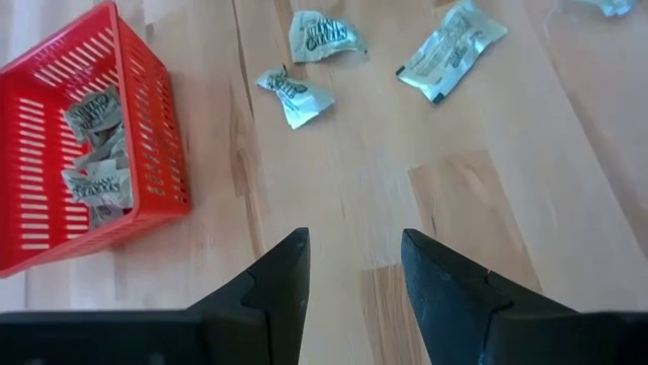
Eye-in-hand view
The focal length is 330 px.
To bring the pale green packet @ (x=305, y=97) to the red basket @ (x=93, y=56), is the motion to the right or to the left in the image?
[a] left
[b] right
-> [a]
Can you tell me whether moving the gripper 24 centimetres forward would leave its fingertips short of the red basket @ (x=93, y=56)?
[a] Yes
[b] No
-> [b]
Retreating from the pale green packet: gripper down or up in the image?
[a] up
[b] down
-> [b]
